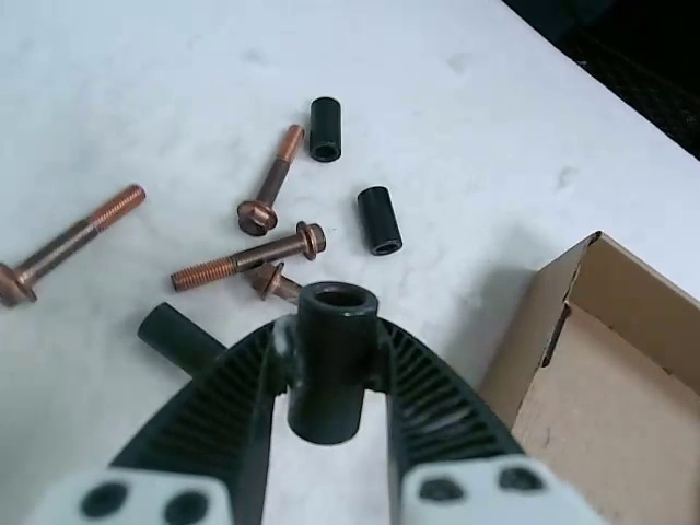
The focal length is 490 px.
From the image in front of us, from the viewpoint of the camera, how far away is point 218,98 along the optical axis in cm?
28.8

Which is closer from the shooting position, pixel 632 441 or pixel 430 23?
pixel 632 441

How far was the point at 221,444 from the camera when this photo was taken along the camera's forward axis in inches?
3.49

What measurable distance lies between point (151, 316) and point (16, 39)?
0.179m

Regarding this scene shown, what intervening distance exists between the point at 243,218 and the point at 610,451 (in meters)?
0.226

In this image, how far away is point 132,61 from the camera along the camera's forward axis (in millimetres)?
281

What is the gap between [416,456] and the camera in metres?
0.085

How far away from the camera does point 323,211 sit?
27.8 cm

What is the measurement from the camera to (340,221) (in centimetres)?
27.9

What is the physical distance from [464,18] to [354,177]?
199 mm

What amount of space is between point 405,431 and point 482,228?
0.233m

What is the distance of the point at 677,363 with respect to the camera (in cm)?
28.1

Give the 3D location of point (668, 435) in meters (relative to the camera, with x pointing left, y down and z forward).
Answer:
(-0.172, 0.096, 0.275)

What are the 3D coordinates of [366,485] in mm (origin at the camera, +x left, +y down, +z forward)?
(-3, 99, 220)

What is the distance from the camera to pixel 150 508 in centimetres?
7.1

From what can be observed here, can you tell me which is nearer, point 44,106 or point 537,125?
point 44,106

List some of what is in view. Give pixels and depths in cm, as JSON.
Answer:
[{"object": "held sleeve", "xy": [330, 383], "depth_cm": 12.2}]

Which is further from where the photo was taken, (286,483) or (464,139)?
(464,139)
